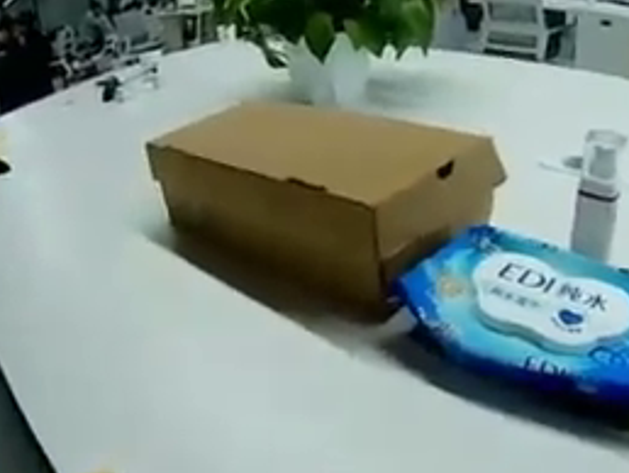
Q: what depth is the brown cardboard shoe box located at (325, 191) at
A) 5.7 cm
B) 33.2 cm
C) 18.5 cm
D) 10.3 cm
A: B
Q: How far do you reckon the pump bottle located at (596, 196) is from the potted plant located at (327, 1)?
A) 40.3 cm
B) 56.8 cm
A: B
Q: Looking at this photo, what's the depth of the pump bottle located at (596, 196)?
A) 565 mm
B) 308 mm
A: B
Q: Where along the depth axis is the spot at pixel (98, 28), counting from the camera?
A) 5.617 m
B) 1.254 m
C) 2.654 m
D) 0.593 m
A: A
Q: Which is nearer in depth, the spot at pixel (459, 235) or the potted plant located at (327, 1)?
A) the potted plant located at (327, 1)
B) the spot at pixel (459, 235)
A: B
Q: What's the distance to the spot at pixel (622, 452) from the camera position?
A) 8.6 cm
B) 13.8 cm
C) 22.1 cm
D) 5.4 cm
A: C
